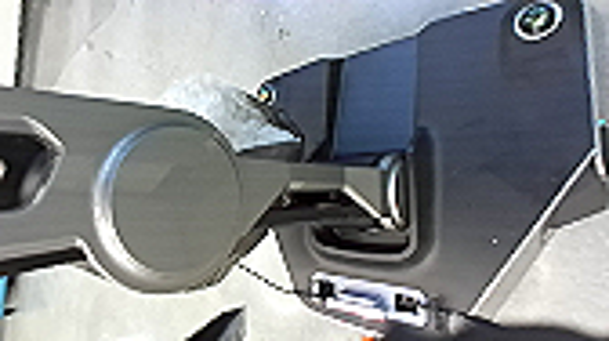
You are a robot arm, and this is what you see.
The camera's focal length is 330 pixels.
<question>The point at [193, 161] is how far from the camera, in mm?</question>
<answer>243 millimetres, roughly.</answer>
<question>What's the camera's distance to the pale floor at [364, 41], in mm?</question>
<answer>Maybe 881 millimetres.</answer>
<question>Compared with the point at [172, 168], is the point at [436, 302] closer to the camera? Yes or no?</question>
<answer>no</answer>
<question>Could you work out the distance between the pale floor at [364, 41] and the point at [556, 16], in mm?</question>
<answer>Looks like 497 millimetres.</answer>
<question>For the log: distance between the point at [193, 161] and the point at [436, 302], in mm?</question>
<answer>The distance is about 412 millimetres.</answer>
